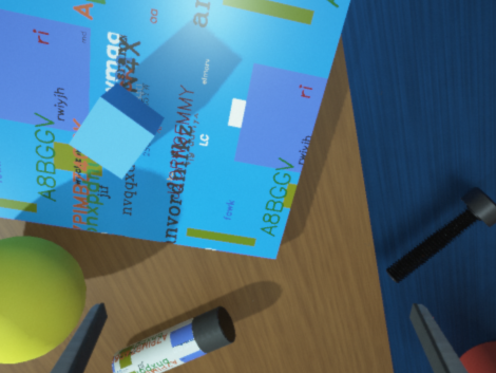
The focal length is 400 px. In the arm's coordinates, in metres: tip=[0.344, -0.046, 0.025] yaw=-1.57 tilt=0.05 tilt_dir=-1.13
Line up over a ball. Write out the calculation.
Ball: pixel (15, 299)
Going straight down, the gripper lands at: (250, 181)
Error right in the picture ≈ -0.096 m
Error up in the picture ≈ -0.032 m
Picture right, in the arm's axes = (cos(yaw), sin(yaw)) = (cos(-1.57), sin(-1.57)) = (0.001, -1.000)
Picture up, in the arm's axes = (-sin(yaw), cos(yaw)) = (1.000, 0.001)
Move = error right × picture right + error up × picture up = -0.096 × (0.001, -1.000) + (-0.032) × (1.000, 0.001) = (-0.032, 0.096) m
Goal = tip + move = (0.344, -0.046) + (-0.032, 0.096) = (0.312, 0.050) m
Length of the move = √((-0.032)² + 0.096²) = 0.101 m
Lined up before the move (within 0.02 m)? 0.101 ≥ 0.02, so no
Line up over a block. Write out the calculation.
Block: pixel (117, 130)
Going straight down, the gripper lands at: (250, 181)
Error right in the picture ≈ -0.048 m
Error up in the picture ≈ 0.032 m
Picture right, in the arm's axes = (cos(yaw), sin(yaw)) = (cos(-1.57), sin(-1.57)) = (0.001, -1.000)
Picture up, in the arm's axes = (-sin(yaw), cos(yaw)) = (1.000, 0.001)
Move = error right × picture right + error up × picture up = -0.048 × (0.001, -1.000) + 0.032 × (1.000, 0.001) = (0.032, 0.048) m
Goal = tip + move = (0.344, -0.046) + (0.032, 0.048) = (0.376, 0.002) m
Length of the move = √(0.032² + 0.048²) = 0.058 m
Lined up before the move (within 0.02 m)? 0.058 ≥ 0.02, so no
